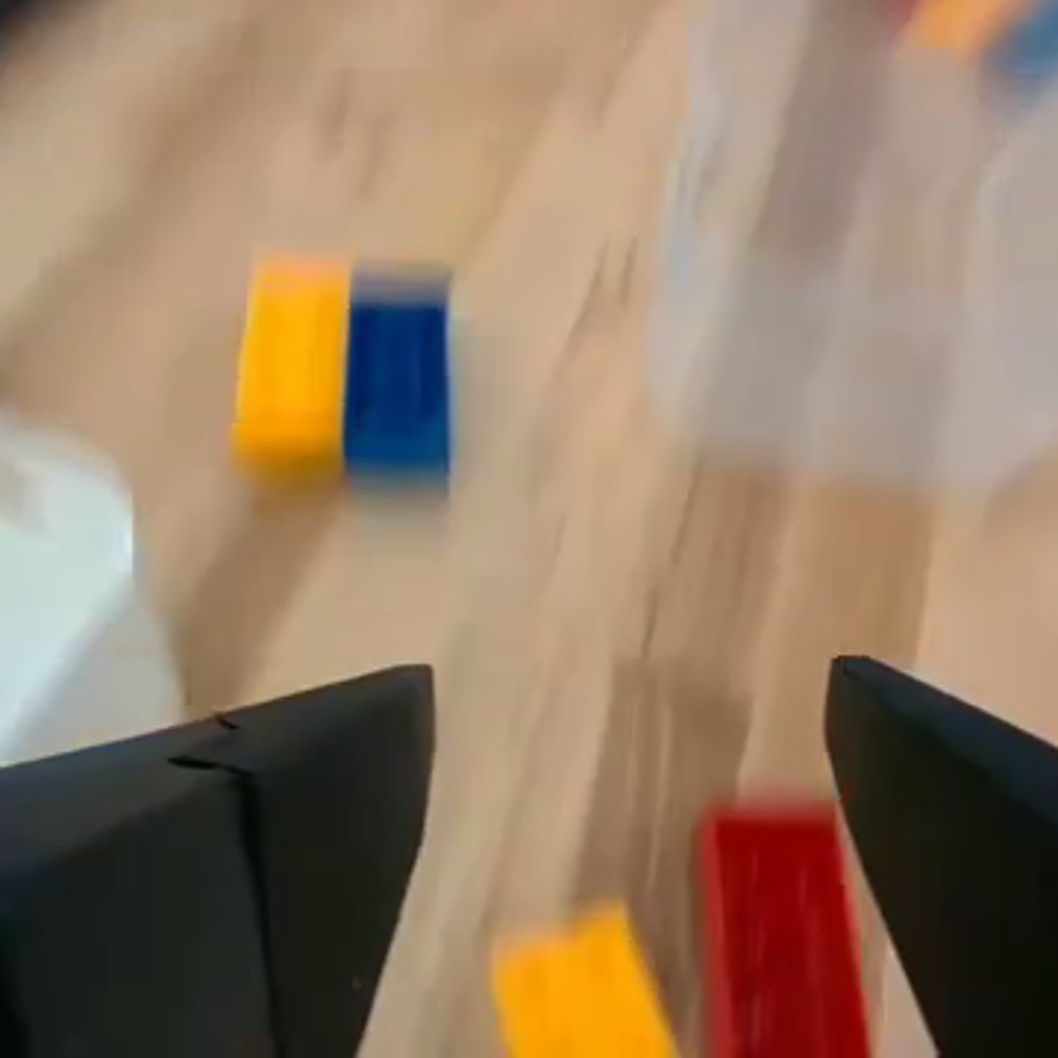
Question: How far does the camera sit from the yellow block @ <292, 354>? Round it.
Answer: Maybe 30 cm.

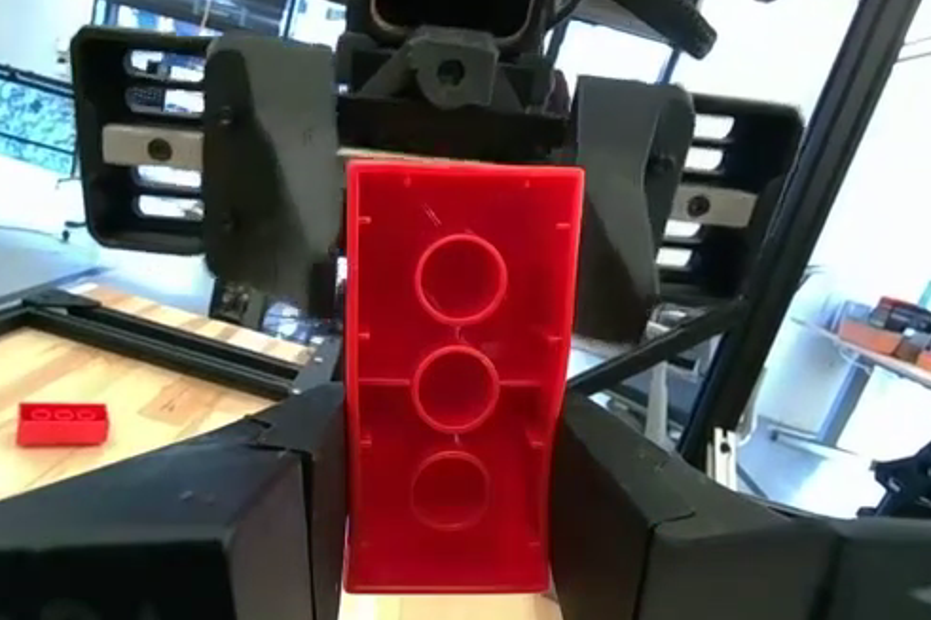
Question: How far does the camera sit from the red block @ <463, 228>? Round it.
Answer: Maybe 9 cm.

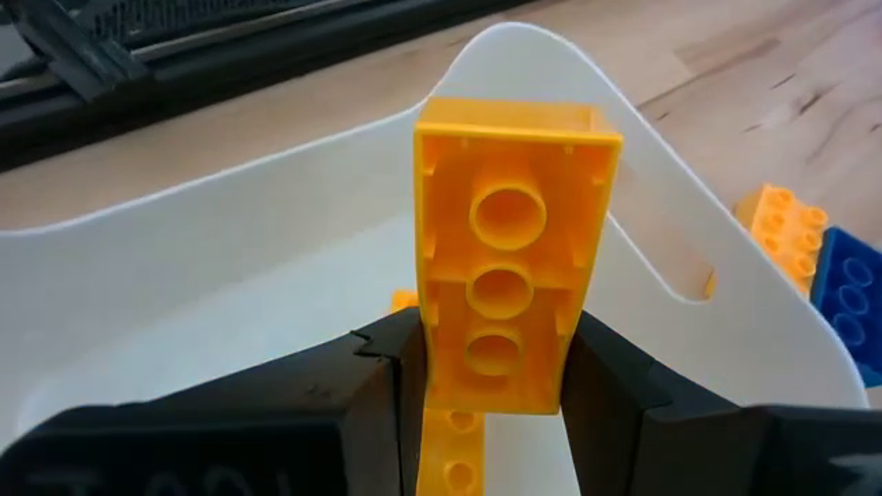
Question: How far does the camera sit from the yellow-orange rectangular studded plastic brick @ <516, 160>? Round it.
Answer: Maybe 7 cm.

